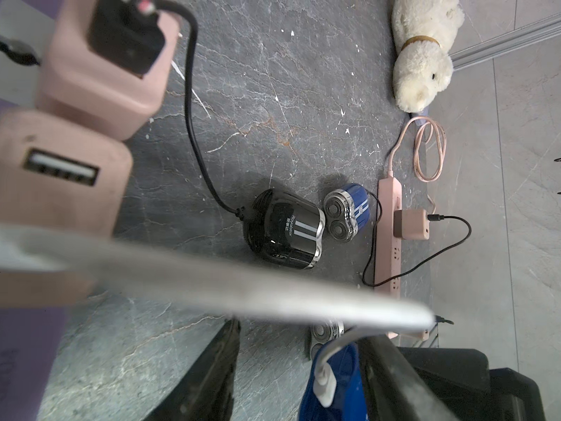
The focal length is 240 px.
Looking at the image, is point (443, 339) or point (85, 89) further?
point (443, 339)

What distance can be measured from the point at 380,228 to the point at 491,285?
19.59 inches

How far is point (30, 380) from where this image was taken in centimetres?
8.7

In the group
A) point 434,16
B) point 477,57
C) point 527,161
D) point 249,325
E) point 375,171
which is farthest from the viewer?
point 477,57

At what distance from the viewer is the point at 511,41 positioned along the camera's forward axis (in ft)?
1.89

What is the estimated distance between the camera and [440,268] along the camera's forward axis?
68.1cm

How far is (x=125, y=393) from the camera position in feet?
0.43

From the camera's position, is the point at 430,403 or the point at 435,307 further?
the point at 435,307

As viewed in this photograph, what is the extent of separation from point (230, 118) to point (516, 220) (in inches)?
30.33

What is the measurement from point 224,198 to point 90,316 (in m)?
0.09

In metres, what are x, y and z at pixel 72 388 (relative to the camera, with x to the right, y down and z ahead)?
(-0.093, 0.075, 0.118)

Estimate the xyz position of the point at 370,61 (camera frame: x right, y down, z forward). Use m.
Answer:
(0.156, -0.242, 0.387)

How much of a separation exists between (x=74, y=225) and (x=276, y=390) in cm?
20.8

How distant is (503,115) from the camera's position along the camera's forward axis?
60.1 cm

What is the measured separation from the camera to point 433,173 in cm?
67.9

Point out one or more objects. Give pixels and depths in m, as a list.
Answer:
- white plug (323, 387): 0.099 m
- black shaver (284, 229): 0.176 m

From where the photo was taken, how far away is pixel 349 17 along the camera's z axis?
33.6cm

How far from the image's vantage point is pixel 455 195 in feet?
2.20
